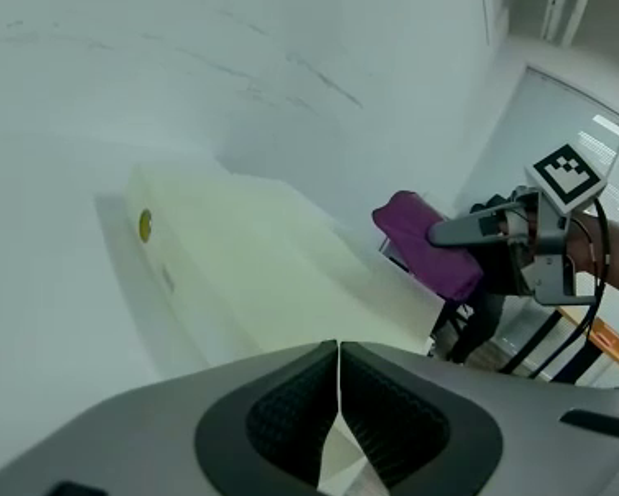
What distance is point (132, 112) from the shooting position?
39.6cm

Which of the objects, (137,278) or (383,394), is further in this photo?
(137,278)

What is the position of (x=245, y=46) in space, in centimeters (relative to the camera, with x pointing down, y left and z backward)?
(-44.8, 15.6, -45.7)

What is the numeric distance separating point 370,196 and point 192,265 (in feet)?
4.323

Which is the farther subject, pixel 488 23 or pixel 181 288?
pixel 488 23

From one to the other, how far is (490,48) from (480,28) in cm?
53.7

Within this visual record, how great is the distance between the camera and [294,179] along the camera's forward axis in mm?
856

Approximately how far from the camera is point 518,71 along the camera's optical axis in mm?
1614

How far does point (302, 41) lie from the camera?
53.4cm

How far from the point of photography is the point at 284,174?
2.658ft

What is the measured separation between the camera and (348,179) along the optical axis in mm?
1112

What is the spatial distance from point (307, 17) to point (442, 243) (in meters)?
0.658

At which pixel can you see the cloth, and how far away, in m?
(422, 245), 0.264 m

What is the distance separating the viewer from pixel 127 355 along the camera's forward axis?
16.3 centimetres

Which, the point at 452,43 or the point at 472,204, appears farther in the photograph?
the point at 472,204

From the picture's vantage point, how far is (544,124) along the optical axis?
1616 mm

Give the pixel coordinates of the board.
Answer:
(256, 270)

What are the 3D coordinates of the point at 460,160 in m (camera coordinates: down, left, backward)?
(-0.871, -1.498, -2.110)

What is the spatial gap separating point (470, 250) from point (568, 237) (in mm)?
106
